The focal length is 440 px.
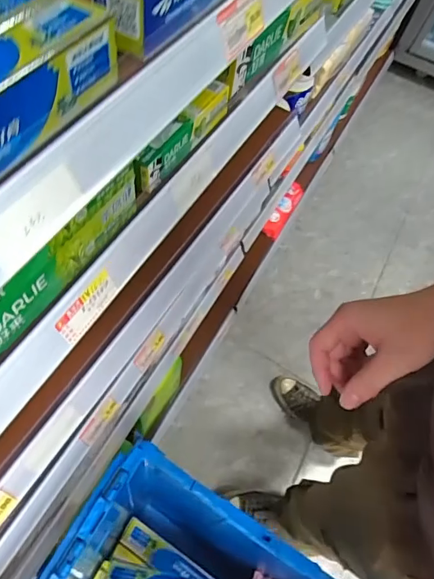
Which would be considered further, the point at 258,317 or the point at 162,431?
the point at 258,317

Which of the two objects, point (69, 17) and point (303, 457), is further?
point (303, 457)

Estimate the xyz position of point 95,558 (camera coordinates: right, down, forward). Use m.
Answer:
(-0.197, 0.427, 0.755)

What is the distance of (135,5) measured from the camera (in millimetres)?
240

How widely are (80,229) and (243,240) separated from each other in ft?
2.889

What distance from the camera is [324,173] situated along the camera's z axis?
205.9 cm

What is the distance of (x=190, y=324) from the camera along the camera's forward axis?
1.078 m

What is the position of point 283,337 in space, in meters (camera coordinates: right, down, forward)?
(0.249, 0.177, 1.749)

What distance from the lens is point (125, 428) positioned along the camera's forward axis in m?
1.017

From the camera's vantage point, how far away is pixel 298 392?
5.122 feet

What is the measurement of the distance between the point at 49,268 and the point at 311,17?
0.500 meters

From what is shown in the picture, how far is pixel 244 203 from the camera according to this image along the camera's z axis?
0.722 metres

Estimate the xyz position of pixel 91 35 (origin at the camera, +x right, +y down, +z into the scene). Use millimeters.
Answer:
(-66, -134, 213)

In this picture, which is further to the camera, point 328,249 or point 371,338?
point 328,249

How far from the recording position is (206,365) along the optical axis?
157.8 centimetres

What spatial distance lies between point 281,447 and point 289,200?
0.860 metres

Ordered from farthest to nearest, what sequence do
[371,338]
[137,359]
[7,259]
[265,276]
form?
1. [265,276]
2. [137,359]
3. [371,338]
4. [7,259]

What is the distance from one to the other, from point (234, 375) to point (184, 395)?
0.648ft

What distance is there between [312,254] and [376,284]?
294 millimetres

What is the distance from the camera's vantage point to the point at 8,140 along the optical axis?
0.201m

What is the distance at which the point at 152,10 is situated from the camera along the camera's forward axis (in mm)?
248

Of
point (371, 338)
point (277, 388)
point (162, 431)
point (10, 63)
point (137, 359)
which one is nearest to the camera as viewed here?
point (10, 63)

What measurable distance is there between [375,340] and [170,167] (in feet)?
0.810
